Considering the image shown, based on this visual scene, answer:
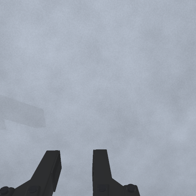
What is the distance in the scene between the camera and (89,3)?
0.133m

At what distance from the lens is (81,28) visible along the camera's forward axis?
0.137m

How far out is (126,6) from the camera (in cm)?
13.4

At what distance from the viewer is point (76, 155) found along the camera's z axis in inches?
6.67

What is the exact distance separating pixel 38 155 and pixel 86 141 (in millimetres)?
46

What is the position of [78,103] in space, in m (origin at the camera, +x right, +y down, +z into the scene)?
(-0.016, 0.005, 0.155)

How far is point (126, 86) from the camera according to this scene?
15.1 cm

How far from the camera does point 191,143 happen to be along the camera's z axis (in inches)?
6.65

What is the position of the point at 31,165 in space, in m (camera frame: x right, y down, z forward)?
(-0.061, 0.062, 0.171)

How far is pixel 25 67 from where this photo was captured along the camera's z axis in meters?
0.145

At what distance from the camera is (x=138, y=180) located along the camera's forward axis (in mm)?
179

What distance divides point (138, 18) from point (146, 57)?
0.030 m

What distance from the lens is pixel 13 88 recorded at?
0.149 m

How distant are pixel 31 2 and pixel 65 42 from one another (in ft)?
0.116

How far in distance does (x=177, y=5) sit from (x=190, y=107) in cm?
8.2

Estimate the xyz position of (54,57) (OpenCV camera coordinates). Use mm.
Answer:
(-34, -31, 143)
